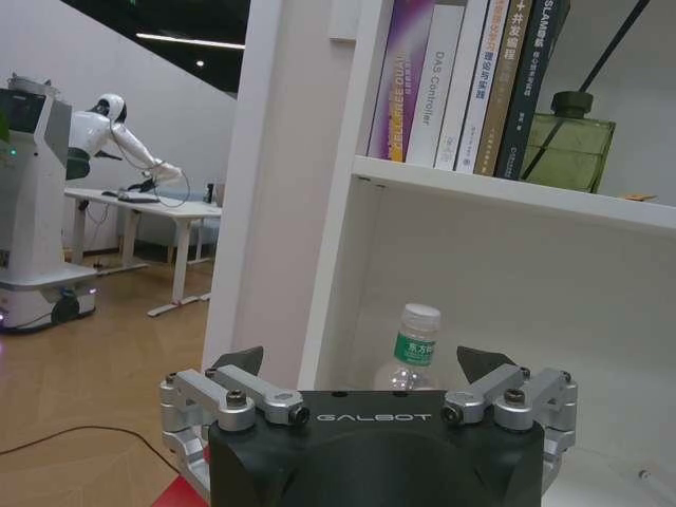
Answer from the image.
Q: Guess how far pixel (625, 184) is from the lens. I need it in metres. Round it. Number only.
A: 0.56
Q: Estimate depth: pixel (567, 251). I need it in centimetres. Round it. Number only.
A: 58
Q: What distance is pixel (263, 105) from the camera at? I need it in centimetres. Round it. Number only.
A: 66
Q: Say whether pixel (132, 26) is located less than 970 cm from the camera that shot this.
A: Yes.
